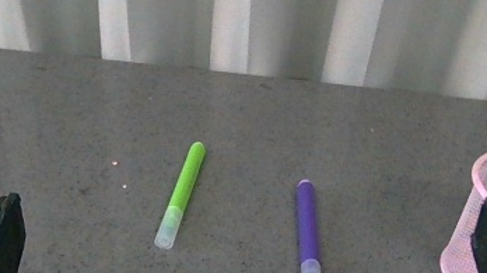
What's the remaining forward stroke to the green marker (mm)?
305 mm

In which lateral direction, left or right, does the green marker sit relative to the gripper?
left

